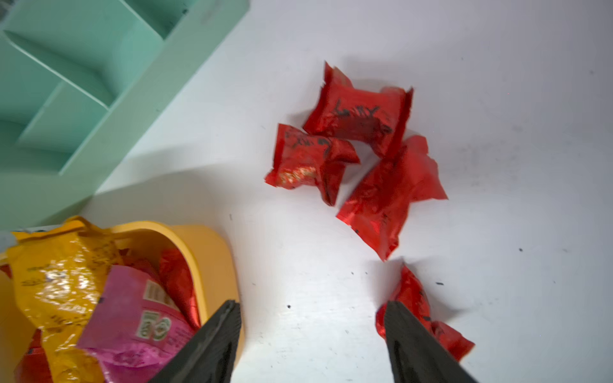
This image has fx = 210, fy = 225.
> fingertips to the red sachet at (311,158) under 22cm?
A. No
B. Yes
B
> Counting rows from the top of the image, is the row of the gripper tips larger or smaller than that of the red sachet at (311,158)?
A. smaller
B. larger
B
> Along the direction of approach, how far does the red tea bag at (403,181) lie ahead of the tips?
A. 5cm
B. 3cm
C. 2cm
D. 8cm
D
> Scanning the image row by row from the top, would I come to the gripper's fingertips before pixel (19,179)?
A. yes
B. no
B
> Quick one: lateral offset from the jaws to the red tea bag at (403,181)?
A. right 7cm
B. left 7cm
A
